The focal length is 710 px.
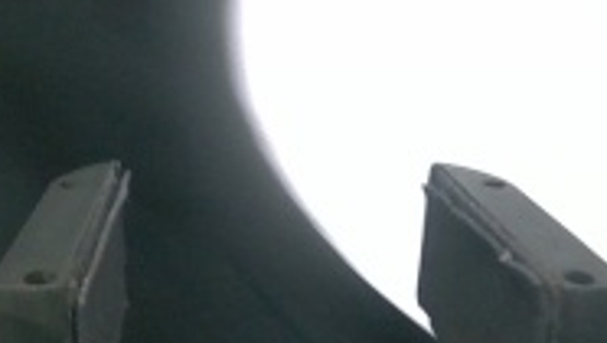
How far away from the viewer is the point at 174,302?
12.6 cm

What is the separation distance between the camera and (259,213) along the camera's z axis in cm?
14.6

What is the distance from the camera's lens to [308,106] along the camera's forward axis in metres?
0.172

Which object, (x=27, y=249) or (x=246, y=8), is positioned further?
(x=246, y=8)

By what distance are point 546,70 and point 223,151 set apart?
0.082 meters

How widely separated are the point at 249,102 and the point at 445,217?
8.1cm

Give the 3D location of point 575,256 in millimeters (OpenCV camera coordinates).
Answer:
(28, 9, 79)

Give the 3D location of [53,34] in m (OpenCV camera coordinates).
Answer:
(-0.061, -0.033, 0.166)

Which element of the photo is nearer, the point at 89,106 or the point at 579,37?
the point at 89,106

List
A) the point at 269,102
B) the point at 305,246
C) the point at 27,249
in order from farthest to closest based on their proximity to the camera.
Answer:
the point at 269,102 → the point at 305,246 → the point at 27,249

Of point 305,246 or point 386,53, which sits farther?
point 386,53

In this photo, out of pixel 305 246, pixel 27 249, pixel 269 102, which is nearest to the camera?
pixel 27 249

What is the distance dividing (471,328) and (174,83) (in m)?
0.099

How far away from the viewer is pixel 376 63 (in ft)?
0.588

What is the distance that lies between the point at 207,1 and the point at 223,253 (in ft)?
0.244

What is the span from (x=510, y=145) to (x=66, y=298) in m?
0.124

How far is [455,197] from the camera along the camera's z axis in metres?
0.096

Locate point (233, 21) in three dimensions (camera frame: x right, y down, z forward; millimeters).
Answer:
(-18, -38, 177)

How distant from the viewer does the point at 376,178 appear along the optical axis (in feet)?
0.537

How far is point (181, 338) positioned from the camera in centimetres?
12.1

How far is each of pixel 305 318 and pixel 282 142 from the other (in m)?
0.052

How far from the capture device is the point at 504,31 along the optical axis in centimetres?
18.6

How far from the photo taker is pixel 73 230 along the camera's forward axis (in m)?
0.081
